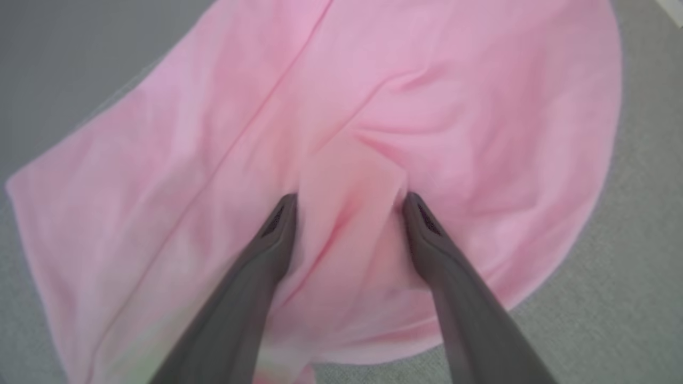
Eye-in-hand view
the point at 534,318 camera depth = 132 millimetres
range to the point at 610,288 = 135 millimetres
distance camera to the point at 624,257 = 138 millimetres
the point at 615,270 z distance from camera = 137 millimetres
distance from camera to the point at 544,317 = 132 millimetres
